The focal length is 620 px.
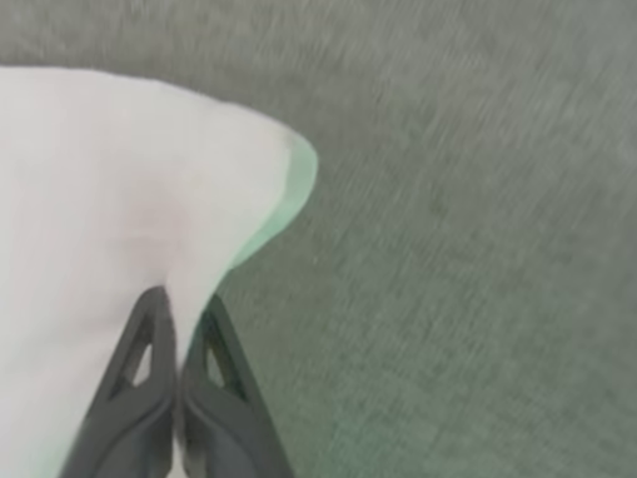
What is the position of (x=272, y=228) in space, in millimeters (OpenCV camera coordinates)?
(-9, -2, 117)

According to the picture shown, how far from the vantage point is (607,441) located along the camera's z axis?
138 millimetres

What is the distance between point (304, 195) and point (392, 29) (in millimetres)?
40

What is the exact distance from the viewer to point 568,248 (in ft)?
0.450

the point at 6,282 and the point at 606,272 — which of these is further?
the point at 606,272

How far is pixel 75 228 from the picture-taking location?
0.108 meters

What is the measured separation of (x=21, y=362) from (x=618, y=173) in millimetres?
124

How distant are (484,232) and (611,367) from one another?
36 mm

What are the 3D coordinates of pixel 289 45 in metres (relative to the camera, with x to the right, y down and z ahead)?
(-0.006, -0.040, 0.128)

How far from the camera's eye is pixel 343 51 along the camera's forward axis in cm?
13.0

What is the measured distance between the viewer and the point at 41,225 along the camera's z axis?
0.108 metres

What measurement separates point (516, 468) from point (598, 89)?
7.8 cm

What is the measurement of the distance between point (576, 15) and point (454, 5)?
0.025m

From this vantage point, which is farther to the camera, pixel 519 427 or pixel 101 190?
pixel 519 427

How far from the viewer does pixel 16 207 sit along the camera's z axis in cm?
10.8

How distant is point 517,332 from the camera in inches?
5.32

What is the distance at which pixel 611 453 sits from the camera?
0.138 metres

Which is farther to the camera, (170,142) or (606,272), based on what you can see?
(606,272)

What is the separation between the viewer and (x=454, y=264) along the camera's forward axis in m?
0.133

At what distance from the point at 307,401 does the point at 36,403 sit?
5.3 centimetres

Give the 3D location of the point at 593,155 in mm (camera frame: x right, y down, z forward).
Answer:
(54, -17, 139)
